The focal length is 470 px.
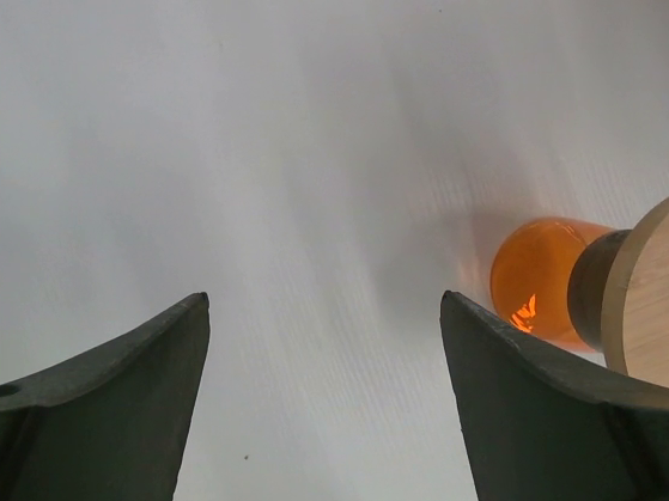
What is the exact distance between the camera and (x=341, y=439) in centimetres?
30.5

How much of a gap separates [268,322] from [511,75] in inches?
9.22

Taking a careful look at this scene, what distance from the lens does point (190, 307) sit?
0.128 m

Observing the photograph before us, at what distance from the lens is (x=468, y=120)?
31.2 centimetres

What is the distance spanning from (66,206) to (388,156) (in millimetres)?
204

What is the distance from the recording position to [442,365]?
313 millimetres

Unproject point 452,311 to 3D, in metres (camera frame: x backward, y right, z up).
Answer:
(-0.136, 0.035, -0.018)

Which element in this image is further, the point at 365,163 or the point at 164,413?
the point at 365,163

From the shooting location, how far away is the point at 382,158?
30.5 centimetres

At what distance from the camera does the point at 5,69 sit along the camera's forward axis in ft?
0.895

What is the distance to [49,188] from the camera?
27.7cm

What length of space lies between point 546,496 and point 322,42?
0.938 feet

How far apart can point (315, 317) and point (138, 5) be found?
0.225 metres

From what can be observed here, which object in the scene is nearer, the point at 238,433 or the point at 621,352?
the point at 621,352

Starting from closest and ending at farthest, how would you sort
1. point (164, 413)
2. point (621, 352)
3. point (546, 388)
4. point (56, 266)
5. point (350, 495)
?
point (546, 388) → point (164, 413) → point (621, 352) → point (56, 266) → point (350, 495)

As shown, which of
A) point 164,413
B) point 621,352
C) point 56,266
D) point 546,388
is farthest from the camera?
point 56,266

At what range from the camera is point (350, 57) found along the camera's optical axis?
30.1 cm

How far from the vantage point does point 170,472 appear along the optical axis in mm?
111

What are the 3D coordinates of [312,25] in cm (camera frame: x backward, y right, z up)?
(-29.7, -1.4, 14.7)

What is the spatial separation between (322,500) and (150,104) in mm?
277

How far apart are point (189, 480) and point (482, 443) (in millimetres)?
243

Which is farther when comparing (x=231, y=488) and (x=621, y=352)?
(x=231, y=488)

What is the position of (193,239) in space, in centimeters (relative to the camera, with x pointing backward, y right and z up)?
(-28.9, -8.8, 0.7)
